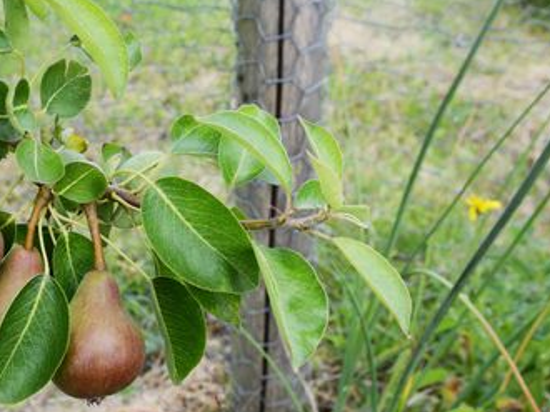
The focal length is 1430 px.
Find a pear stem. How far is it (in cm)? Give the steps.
Location: (95, 236)
Edges: (90, 204), (100, 269)
Apparent span = √((100 − 90)² + (269 − 204)²) = 66 px
Real span ≈ 4.1 cm
Distance = focal length × real span ÷ apparent span = 1430 × 4.1 ÷ 66 = 88.8 cm
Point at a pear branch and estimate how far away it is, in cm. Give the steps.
Location: (247, 224)
Edges: (107, 195), (325, 221)
Apparent span = √((325 − 107)² + (221 − 195)²) = 220 px
Real span ≈ 13.7 cm
Distance = focal length × real span ÷ apparent span = 1430 × 13.7 ÷ 220 = 89.0 cm
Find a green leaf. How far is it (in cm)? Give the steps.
Location: (29, 342)
Edges: (2, 402), (55, 282)
Apparent span = √((55 − 2)² + (402 − 282)²) = 131 px
Real span ≈ 7.8 cm
Distance = focal length × real span ÷ apparent span = 1430 × 7.8 ÷ 131 = 85.1 cm
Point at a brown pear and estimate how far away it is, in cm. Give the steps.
Location: (100, 341)
Edges: (97, 397), (104, 271)
Apparent span = √((104 − 97)² + (397 − 271)²) = 126 px
Real span ≈ 7.6 cm
Distance = focal length × real span ÷ apparent span = 1430 × 7.6 ÷ 126 = 86.3 cm
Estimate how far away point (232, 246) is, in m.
0.86
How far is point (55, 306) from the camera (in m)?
0.85
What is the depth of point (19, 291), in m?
0.87
